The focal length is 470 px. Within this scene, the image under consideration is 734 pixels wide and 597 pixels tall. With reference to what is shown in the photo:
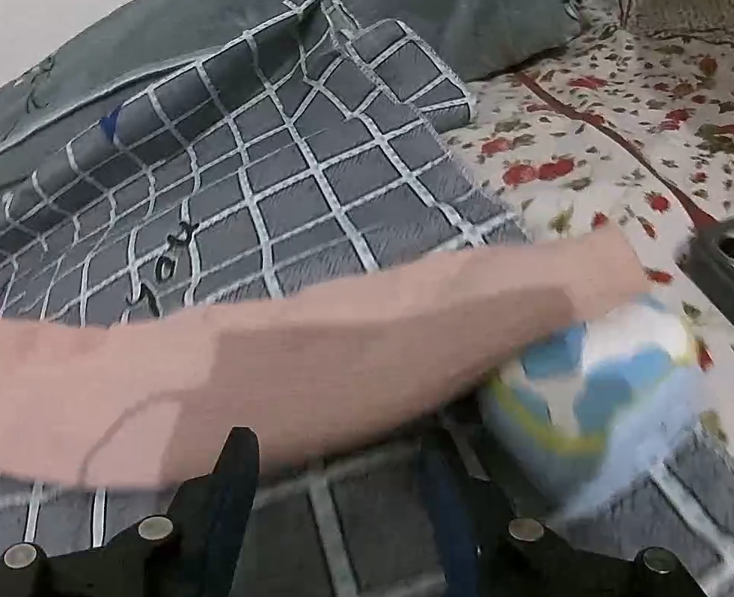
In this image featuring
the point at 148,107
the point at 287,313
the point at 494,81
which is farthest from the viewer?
the point at 494,81

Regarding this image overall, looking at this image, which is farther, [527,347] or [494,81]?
[494,81]

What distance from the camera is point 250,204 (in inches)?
10.42

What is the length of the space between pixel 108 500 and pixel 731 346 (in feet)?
0.694

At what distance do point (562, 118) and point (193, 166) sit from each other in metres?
0.283

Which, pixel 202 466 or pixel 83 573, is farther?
pixel 202 466

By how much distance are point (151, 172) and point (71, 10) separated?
19.05 inches

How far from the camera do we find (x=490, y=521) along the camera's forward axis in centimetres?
7.6

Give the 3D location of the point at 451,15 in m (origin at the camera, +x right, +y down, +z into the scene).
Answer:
(0.066, -0.213, 0.300)

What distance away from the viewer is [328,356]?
149mm

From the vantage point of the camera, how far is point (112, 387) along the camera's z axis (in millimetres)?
172

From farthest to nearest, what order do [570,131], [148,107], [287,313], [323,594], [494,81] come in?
1. [494,81]
2. [148,107]
3. [570,131]
4. [287,313]
5. [323,594]

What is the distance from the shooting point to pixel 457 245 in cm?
18.4

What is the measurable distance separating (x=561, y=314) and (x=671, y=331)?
29mm

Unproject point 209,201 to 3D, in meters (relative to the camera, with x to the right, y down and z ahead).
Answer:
(-0.097, -0.061, 0.275)

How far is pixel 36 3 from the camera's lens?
0.495 m

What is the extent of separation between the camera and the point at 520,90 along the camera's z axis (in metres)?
0.317

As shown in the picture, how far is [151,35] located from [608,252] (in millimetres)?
408

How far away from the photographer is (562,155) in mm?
221

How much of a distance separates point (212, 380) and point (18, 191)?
1.032ft

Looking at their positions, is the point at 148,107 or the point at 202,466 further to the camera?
the point at 148,107

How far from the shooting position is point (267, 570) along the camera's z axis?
0.101 m

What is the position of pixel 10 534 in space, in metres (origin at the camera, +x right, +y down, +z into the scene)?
(-0.144, 0.094, 0.129)
